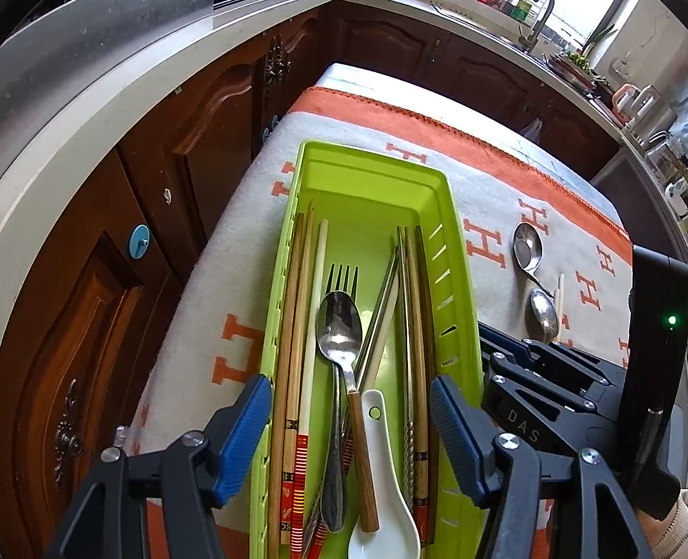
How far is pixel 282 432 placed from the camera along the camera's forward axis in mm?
148

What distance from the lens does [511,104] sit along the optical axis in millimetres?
761

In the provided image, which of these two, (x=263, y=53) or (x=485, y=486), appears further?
(x=263, y=53)

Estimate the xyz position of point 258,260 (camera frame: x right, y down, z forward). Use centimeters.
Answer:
(-6.0, -1.4, 20.5)

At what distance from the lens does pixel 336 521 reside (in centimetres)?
12.5

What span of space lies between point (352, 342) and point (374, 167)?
137 millimetres

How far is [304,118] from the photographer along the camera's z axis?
0.299 metres

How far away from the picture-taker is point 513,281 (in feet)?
0.827

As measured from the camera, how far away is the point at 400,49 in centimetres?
70.1

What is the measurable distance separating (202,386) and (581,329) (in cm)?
35.5

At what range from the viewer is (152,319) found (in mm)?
325

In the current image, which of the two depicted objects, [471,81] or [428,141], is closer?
[428,141]

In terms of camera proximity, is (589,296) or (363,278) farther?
(589,296)

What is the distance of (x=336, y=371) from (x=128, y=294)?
0.848 ft

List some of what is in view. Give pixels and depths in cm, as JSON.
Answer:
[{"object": "green slotted tray", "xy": [457, 247], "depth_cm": 19.4}, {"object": "white ceramic spoon", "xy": [383, 551], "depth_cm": 11.5}, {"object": "wood-handled spoon", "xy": [342, 330], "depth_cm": 17.7}]

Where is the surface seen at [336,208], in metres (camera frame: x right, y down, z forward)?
(-0.006, -0.057, 0.239)

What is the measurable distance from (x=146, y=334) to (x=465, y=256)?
361mm

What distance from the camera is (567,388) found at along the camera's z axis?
140mm
